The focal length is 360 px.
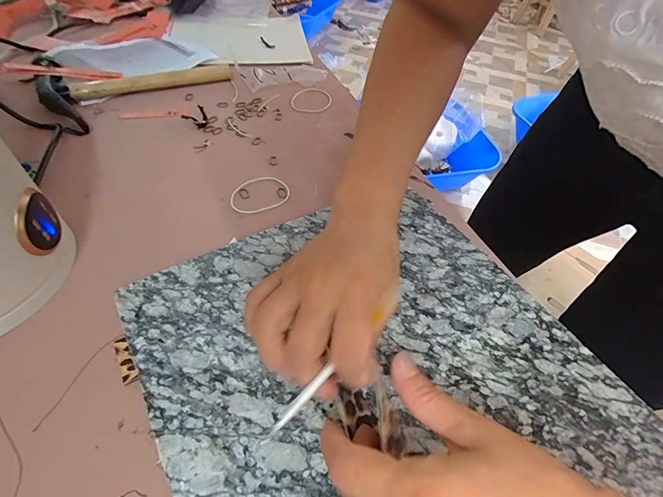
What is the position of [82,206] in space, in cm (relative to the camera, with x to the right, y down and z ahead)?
(-25.3, -4.3, 36.5)

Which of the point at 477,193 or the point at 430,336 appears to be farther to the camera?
the point at 477,193

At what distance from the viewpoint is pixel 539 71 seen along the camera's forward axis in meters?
2.13

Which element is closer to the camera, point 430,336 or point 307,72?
point 430,336

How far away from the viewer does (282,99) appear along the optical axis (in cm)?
50.4

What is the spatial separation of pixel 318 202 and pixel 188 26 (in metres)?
0.48

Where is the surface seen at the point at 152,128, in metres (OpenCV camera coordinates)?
(-0.223, -0.149, 0.447)

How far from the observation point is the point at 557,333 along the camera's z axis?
29.2cm

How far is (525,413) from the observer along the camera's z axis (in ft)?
0.82

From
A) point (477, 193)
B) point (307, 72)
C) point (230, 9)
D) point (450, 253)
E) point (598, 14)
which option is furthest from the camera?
point (477, 193)

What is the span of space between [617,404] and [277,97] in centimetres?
49.7

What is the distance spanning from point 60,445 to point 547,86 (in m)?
2.50

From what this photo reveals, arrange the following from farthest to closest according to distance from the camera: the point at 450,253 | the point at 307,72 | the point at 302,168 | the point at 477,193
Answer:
the point at 477,193, the point at 307,72, the point at 302,168, the point at 450,253

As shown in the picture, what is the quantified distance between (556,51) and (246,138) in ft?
8.25

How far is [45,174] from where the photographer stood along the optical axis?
378 mm

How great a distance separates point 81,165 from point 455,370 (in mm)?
426

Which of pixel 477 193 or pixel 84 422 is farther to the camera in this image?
pixel 477 193

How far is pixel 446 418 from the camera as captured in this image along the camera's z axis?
183 mm

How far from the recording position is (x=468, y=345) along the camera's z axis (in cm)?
28.0

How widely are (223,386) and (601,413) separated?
0.27m

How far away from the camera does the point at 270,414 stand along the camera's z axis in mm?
239

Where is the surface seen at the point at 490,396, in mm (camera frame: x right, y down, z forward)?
(113, 106, 256)

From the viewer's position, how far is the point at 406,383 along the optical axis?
7.79 inches
